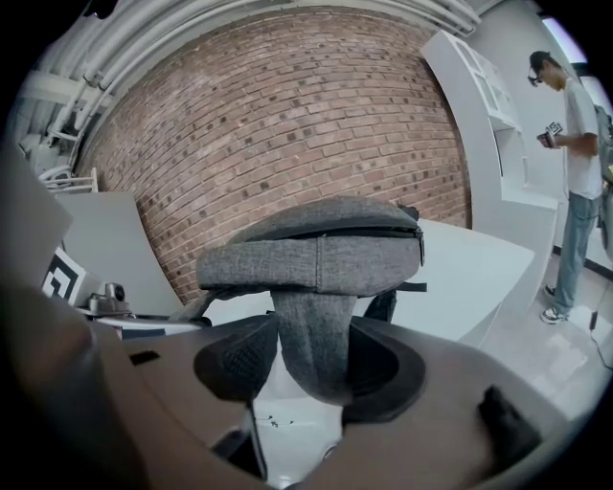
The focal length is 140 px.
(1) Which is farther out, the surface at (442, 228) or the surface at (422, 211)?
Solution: Between the surface at (422, 211) and the surface at (442, 228), the one that lies farther from the camera is the surface at (422, 211).
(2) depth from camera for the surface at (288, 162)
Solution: The distance from the camera to the surface at (288, 162) is 622 millimetres.
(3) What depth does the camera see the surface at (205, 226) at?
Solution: Looking through the camera, the surface at (205, 226) is about 671 millimetres away.
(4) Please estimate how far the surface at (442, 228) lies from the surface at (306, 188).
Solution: Measured point to point, the surface at (442, 228) and the surface at (306, 188) are 655 millimetres apart.
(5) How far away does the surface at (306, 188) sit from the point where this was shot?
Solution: Seen from the camera, the surface at (306, 188) lies at a depth of 664 millimetres.
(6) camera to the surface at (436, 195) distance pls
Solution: The range from the camera to the surface at (436, 195) is 720 millimetres.
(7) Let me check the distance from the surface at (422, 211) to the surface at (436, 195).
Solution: As the crow flies, the surface at (422, 211) to the surface at (436, 195) is 156 millimetres.
